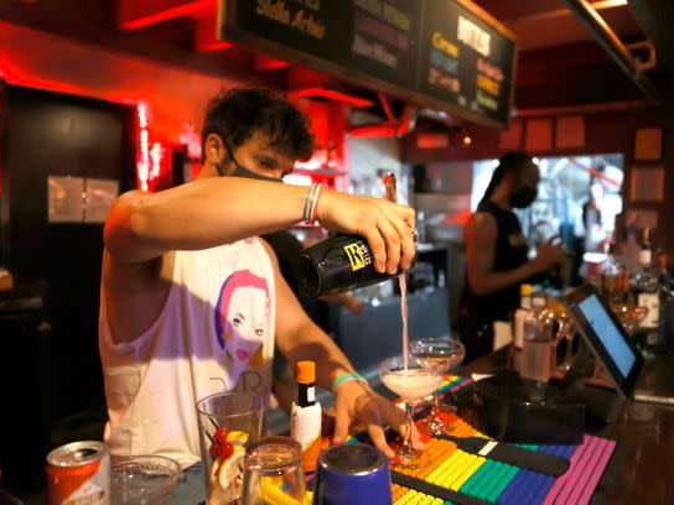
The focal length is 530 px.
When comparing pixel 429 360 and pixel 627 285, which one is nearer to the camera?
pixel 429 360

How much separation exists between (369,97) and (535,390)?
422cm

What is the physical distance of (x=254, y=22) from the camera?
1.43 m

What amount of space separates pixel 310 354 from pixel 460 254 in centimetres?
583

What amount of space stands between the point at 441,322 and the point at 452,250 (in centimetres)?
121

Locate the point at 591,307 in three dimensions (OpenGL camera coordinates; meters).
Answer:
(0.69, -0.15, -1.41)

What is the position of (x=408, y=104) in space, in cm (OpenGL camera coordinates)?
(68, 140, -497)

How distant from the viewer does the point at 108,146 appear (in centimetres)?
410

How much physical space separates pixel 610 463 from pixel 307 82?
454 cm

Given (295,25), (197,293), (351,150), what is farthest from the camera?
(351,150)

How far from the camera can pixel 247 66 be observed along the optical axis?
16.5ft

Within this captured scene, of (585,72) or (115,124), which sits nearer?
(115,124)

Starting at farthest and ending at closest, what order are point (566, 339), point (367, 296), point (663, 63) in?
point (367, 296) > point (663, 63) > point (566, 339)

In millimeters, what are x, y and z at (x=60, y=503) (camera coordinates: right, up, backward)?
(-330, -299, -638)

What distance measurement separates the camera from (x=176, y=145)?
176 inches

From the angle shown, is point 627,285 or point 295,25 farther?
point 627,285

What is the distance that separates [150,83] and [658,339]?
403cm

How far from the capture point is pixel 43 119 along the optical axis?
3.72 meters

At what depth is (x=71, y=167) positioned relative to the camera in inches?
153

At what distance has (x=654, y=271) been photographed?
2840 mm

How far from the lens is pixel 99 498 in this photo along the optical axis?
0.67 metres

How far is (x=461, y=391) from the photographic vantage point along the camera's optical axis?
1.51m

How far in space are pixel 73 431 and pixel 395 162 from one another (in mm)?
4933
